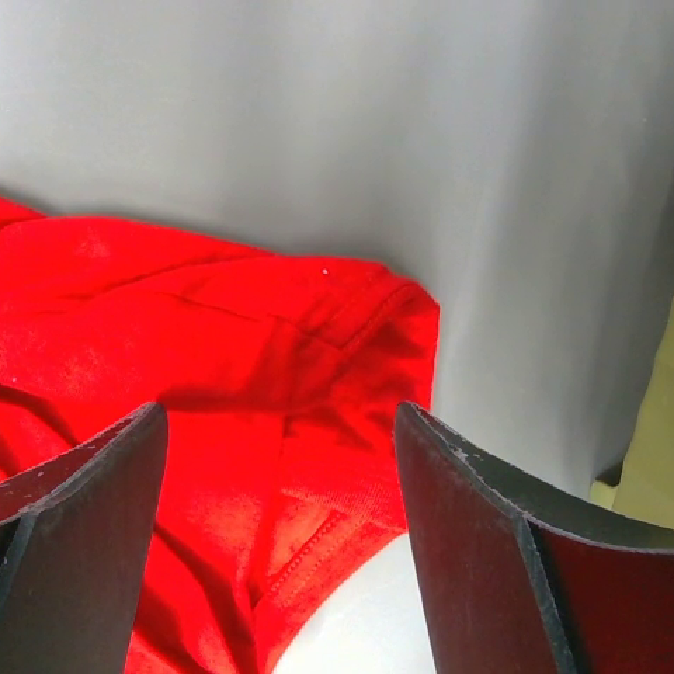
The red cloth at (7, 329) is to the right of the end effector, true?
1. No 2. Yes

1.

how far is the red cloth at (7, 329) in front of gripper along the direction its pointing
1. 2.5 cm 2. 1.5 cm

1.

